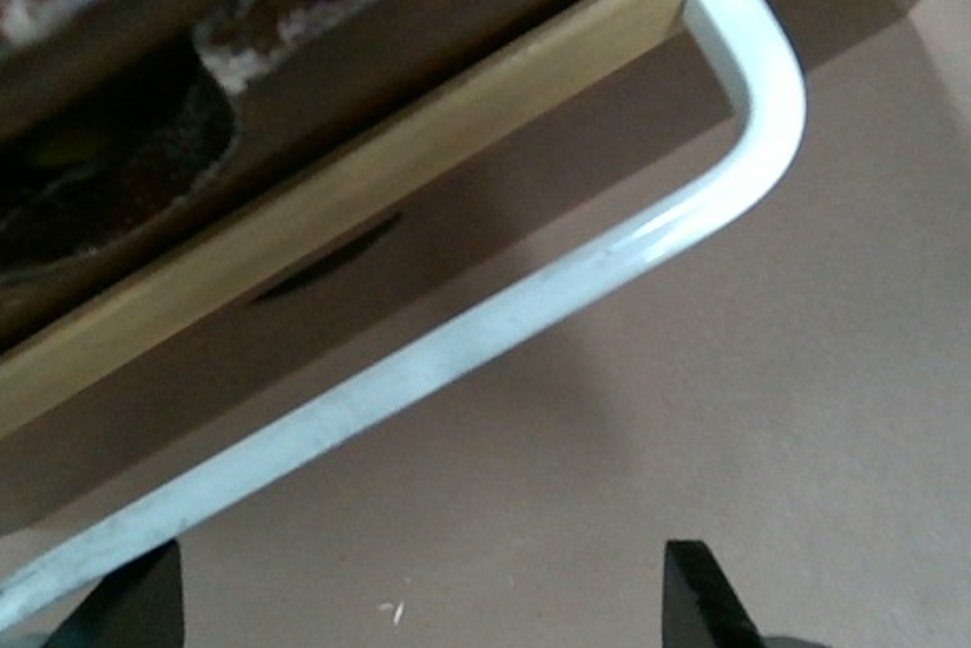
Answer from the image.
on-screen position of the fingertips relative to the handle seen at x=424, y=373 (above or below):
Below
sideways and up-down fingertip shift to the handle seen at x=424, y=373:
Right 0.4 cm / up 5.3 cm
